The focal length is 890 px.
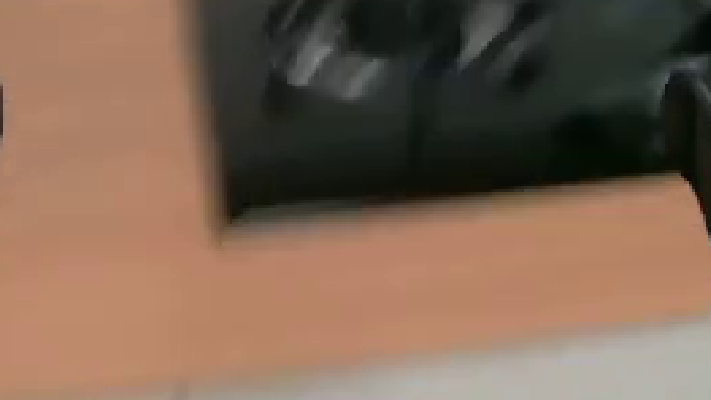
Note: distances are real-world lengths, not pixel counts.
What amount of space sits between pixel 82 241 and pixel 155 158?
0.09 metres

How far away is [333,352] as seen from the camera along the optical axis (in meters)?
0.47

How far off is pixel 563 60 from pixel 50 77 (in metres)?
0.40

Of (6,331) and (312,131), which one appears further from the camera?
(312,131)

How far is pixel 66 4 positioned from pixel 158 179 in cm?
29.5

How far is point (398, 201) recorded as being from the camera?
561mm

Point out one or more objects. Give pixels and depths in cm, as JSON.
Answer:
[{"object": "hob", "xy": [493, 93], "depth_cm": 66.3}]

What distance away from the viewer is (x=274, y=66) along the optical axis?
2.245ft

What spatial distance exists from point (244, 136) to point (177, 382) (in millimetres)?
209

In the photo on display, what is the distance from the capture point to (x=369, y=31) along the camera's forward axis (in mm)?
709

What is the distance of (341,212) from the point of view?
550 mm

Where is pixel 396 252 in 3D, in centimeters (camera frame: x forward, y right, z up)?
(52.4, 2.2, -3.0)

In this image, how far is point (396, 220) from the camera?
54.5 cm

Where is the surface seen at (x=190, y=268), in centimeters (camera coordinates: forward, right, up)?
(50.3, -9.5, -3.9)

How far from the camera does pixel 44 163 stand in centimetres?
57.7

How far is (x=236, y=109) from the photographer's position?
63.6 cm

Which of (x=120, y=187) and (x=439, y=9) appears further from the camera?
(x=439, y=9)
